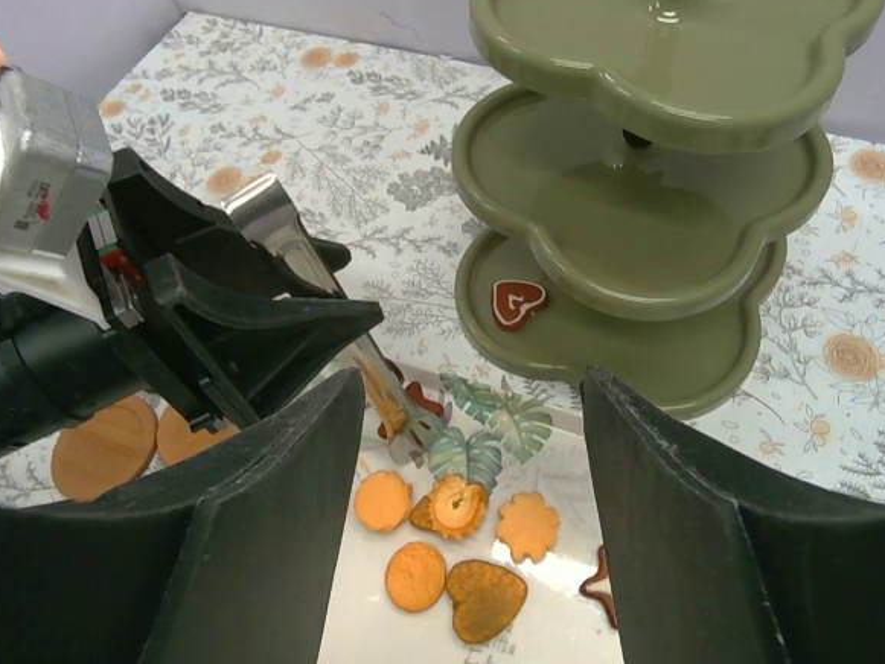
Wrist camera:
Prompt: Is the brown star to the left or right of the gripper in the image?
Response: Right

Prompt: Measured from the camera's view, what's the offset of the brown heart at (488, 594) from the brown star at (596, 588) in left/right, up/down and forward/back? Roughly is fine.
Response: 0.07 meters to the left / 0.00 meters down / 0.00 meters back

